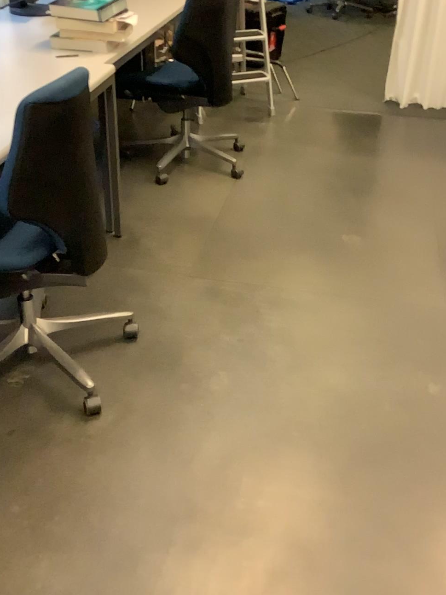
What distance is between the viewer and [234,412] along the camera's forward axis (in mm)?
2197

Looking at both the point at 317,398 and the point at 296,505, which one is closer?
the point at 296,505

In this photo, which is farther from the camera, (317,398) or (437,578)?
(317,398)

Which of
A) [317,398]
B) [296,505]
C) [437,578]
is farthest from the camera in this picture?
[317,398]

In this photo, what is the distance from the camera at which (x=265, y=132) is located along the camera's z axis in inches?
170

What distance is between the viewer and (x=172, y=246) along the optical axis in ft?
10.1

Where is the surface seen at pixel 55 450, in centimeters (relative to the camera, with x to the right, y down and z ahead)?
(-46, 42, 205)

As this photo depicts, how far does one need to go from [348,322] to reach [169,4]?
1902 mm

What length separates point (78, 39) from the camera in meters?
2.94

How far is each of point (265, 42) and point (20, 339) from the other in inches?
126

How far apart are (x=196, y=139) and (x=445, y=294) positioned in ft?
6.35

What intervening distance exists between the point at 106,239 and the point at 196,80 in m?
0.98

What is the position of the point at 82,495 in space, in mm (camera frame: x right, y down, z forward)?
(-357, 501, 1914)

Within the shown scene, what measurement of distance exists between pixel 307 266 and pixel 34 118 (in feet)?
4.75

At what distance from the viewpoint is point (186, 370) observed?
7.74 ft

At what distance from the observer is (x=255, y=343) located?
2494 mm

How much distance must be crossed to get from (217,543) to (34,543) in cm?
43

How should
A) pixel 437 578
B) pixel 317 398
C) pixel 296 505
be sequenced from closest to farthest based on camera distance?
pixel 437 578 → pixel 296 505 → pixel 317 398

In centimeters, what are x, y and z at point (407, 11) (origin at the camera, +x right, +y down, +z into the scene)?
(117, -181, 450)

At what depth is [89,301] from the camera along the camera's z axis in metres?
2.67

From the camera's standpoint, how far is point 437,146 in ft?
13.7

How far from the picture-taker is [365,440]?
2.10 meters
